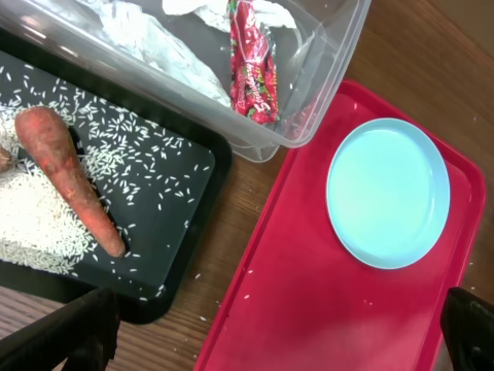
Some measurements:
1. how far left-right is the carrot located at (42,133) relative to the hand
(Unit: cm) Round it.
20 left
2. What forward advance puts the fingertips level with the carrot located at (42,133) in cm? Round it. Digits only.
19
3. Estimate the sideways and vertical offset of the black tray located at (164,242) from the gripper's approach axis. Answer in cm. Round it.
12 left and 13 down
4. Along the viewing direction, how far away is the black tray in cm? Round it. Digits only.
33
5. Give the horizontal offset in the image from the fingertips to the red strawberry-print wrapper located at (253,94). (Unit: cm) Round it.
3 left
